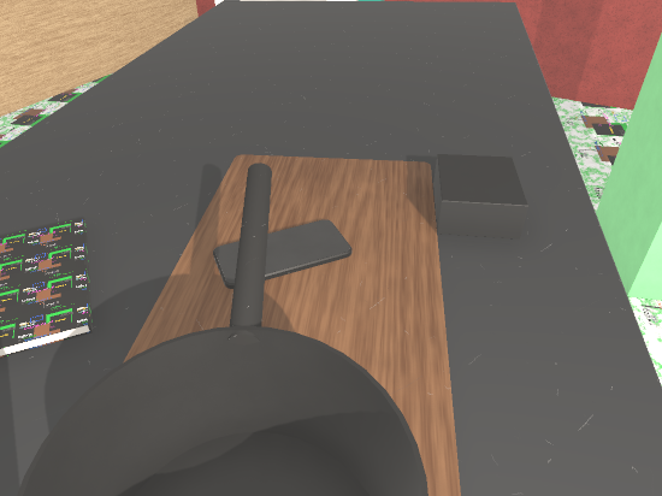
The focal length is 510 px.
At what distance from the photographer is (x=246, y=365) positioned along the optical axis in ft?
1.147

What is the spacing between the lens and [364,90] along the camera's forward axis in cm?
95.8

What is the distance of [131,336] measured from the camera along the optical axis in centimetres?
47.7

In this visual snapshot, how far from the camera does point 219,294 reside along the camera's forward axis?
52.1cm

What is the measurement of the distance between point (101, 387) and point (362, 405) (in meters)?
0.157

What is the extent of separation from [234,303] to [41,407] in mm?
211

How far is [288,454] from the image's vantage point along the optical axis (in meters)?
0.382

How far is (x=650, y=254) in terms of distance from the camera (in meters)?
1.683

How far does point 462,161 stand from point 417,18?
0.872m

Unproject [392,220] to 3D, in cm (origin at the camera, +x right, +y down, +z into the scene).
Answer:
(7.4, -3.3, 62.2)

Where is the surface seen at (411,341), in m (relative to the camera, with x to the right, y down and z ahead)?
(0.072, 0.084, 0.474)

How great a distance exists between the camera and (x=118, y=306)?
0.508m

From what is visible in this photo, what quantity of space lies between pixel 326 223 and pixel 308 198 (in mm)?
73

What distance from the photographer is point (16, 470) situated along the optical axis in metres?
0.373

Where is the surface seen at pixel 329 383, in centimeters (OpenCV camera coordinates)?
(-0.2, 8.7, 33.5)

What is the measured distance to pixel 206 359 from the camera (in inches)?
13.36
